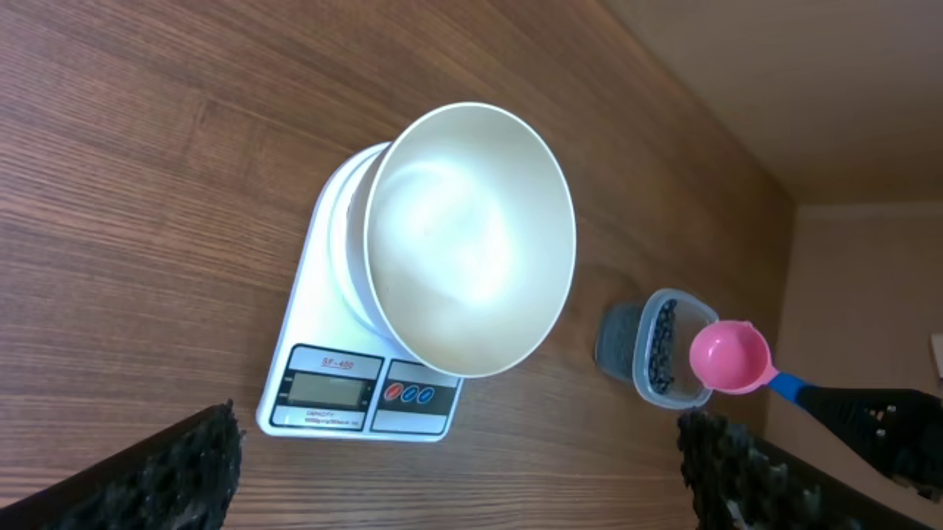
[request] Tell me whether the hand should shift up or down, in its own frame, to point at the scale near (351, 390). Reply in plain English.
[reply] Move down.
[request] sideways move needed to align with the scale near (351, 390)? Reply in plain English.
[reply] Just about 3.3 in to the left.
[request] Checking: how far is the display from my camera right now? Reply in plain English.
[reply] Roughly 12.4 in from the viewpoint.
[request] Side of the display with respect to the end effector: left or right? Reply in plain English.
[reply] I'm going with left.
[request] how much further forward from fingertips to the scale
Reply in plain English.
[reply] 7.4 in forward.
